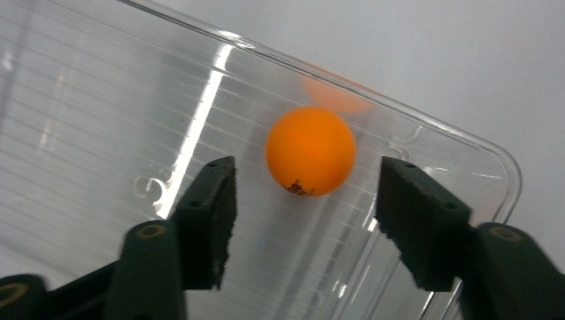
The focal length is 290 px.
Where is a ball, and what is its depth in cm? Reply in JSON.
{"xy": [309, 152], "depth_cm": 11.7}
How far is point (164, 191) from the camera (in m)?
0.173
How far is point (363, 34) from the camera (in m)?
0.153
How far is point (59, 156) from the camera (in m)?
0.177
